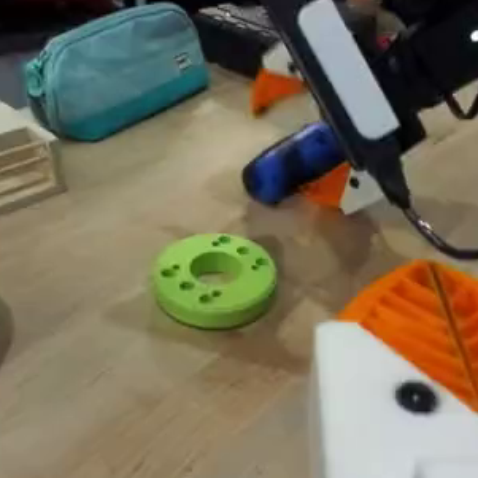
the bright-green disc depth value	44 cm
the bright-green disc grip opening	8 cm
